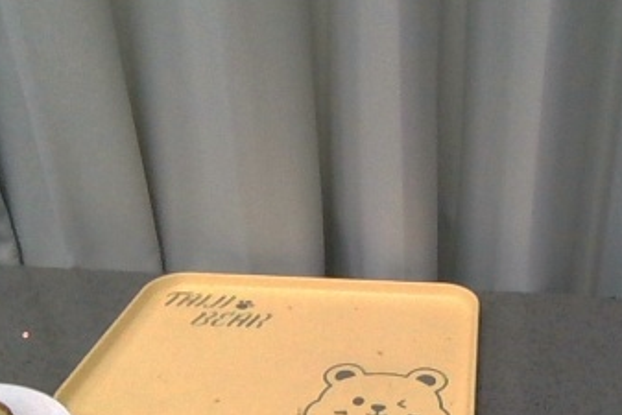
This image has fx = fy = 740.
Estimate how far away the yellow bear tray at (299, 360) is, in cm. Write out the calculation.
Real size ≈ 31.6 cm
Edge pixels: (89, 352), (474, 370)
Apparent size = √((474 - 89)² + (370 - 352)²) = 385 px
Depth = focal length · real size / apparent size = 740 · 31.6 / 385 = 60.7 cm
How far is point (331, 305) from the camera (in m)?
0.685
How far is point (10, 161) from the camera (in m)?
0.703
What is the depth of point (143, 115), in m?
0.667
